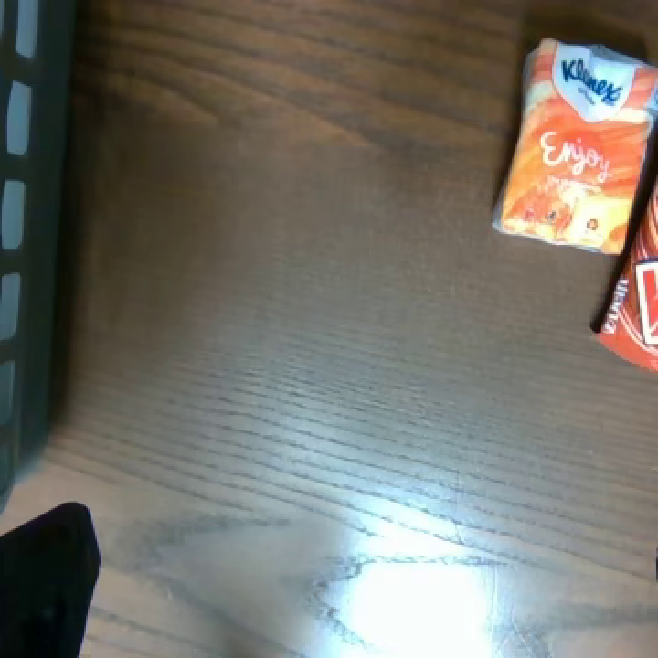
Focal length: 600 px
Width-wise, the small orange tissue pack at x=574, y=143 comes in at 5 cm.
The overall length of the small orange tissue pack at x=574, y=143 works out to 8 cm.
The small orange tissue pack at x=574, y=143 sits 23 cm from the camera.
